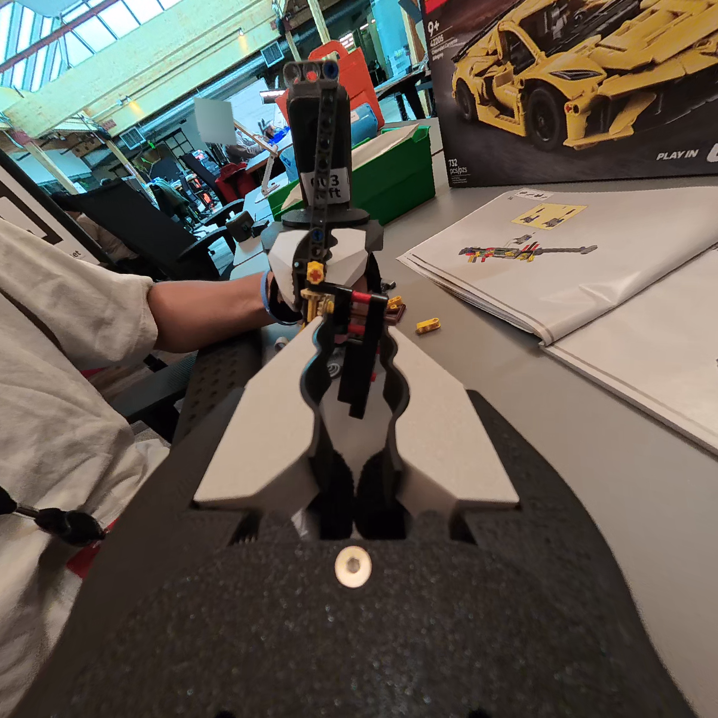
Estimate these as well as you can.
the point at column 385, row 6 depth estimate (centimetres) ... 453
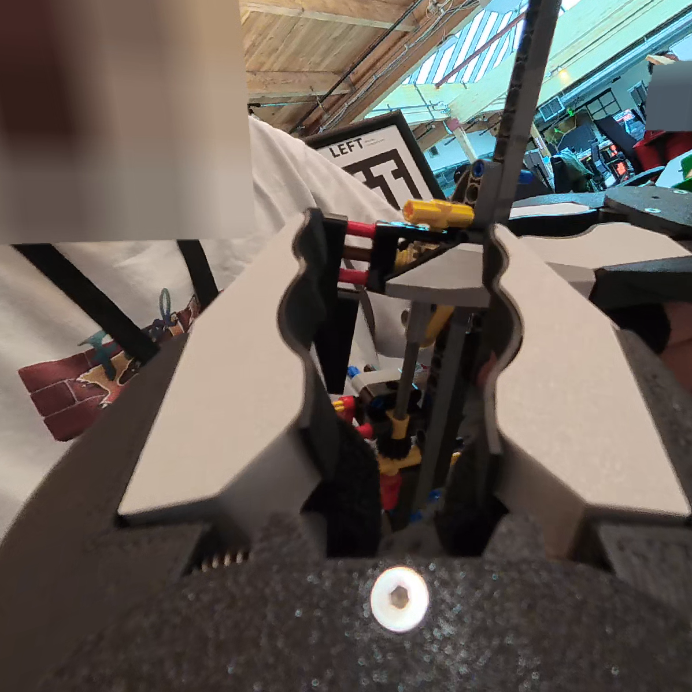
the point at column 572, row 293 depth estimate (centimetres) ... 10
